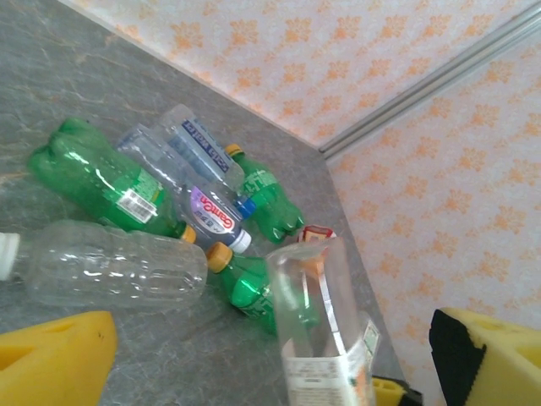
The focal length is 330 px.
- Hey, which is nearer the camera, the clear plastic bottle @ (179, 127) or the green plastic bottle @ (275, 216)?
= clear plastic bottle
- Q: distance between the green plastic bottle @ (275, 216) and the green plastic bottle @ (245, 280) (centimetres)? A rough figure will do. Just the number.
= 12
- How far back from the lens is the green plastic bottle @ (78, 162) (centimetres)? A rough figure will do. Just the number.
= 26
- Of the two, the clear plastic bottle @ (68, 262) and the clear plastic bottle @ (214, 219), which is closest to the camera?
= clear plastic bottle @ (68, 262)
